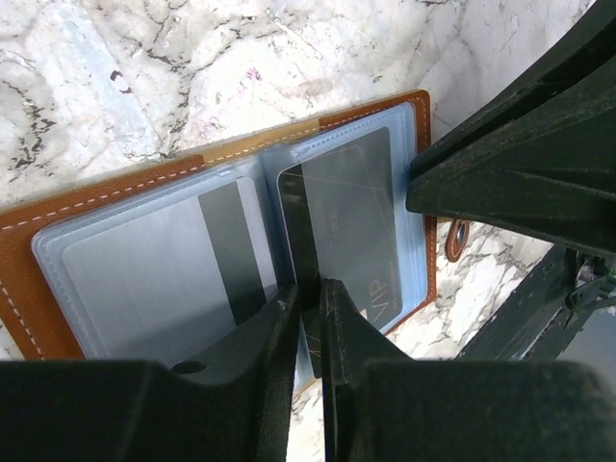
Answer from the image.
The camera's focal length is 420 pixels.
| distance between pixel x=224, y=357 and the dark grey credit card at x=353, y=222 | 8.6 centimeters |
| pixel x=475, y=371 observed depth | 3.2 centimeters |
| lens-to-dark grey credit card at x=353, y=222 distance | 15.4 centimeters |
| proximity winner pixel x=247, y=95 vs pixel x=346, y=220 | pixel x=247, y=95 |
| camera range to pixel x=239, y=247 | 12.9 centimeters |
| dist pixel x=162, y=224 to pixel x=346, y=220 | 6.5 centimeters |
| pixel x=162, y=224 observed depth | 11.3 centimeters |
